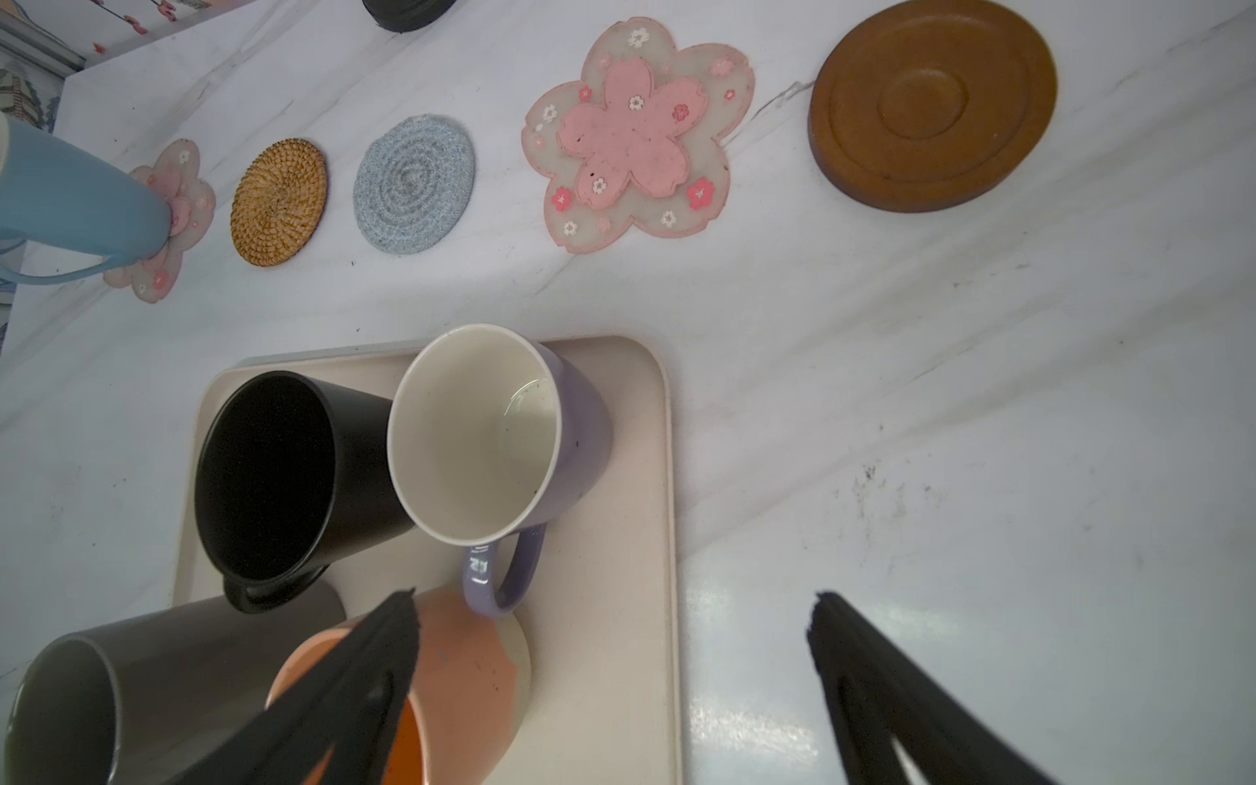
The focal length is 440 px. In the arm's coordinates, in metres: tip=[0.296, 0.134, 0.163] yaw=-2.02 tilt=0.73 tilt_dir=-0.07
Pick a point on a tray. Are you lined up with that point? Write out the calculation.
Tray: at (595, 614)
Spot straight below the gripper: (694, 528)
Error right in the image ~ -0.056 m
Error up in the image ~ -0.045 m
Image right, in the arm's axes = (cos(yaw), sin(yaw)) = (cos(-2.02), sin(-2.02)) = (-0.434, -0.901)
Image up, in the arm's axes = (-sin(yaw), cos(yaw)) = (0.901, -0.434)
Move = error right * image right + error up * image up = -0.056 * (-0.434, -0.901) + (-0.045) * (0.901, -0.434) = (-0.016, 0.070) m
Target = tip + move = (0.296, 0.134) + (-0.016, 0.070) = (0.280, 0.204) m
Distance to move = sqrt((-0.016)**2 + 0.070**2) = 0.072 m
Lined up (within 0.02 m)? 0.072 >= 0.02, so no
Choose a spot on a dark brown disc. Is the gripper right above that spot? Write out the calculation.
Dark brown disc: at (935, 86)
Spot straight below the gripper: (694, 528)
Error right in the image ~ 0.134 m
Error up in the image ~ 0.212 m
Image right, in the arm's axes = (cos(yaw), sin(yaw)) = (cos(-2.02), sin(-2.02)) = (-0.434, -0.901)
Image up, in the arm's axes = (-sin(yaw), cos(yaw)) = (0.901, -0.434)
Move = error right * image right + error up * image up = 0.134 * (-0.434, -0.901) + 0.212 * (0.901, -0.434) = (0.133, -0.213) m
Target = tip + move = (0.296, 0.134) + (0.133, -0.213) = (0.429, -0.079) m
Distance to move = sqrt(0.133**2 + (-0.213)**2) = 0.251 m
Lined up (within 0.02 m)? 0.251 >= 0.02, so no
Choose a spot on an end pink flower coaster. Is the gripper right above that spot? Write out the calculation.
End pink flower coaster: at (625, 132)
Spot straight below the gripper: (694, 528)
Error right in the image ~ -0.035 m
Error up in the image ~ 0.231 m
Image right, in the arm's axes = (cos(yaw), sin(yaw)) = (cos(-2.02), sin(-2.02)) = (-0.434, -0.901)
Image up, in the arm's axes = (-sin(yaw), cos(yaw)) = (0.901, -0.434)
Move = error right * image right + error up * image up = -0.035 * (-0.434, -0.901) + 0.231 * (0.901, -0.434) = (0.223, -0.069) m
Target = tip + move = (0.296, 0.134) + (0.223, -0.069) = (0.519, 0.065) m
Distance to move = sqrt(0.223**2 + (-0.069)**2) = 0.233 m
Lined up (within 0.02 m)? 0.233 >= 0.02, so no
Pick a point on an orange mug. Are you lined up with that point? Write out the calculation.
Orange mug: at (460, 723)
Spot straight below the gripper: (694, 528)
Error right in the image ~ -0.088 m
Error up in the image ~ -0.066 m
Image right, in the arm's axes = (cos(yaw), sin(yaw)) = (cos(-2.02), sin(-2.02)) = (-0.434, -0.901)
Image up, in the arm's axes = (-sin(yaw), cos(yaw)) = (0.901, -0.434)
Move = error right * image right + error up * image up = -0.088 * (-0.434, -0.901) + (-0.066) * (0.901, -0.434) = (-0.021, 0.108) m
Target = tip + move = (0.296, 0.134) + (-0.021, 0.108) = (0.275, 0.242) m
Distance to move = sqrt((-0.021)**2 + 0.108**2) = 0.110 m
Lined up (within 0.02 m)? 0.110 >= 0.02, so no
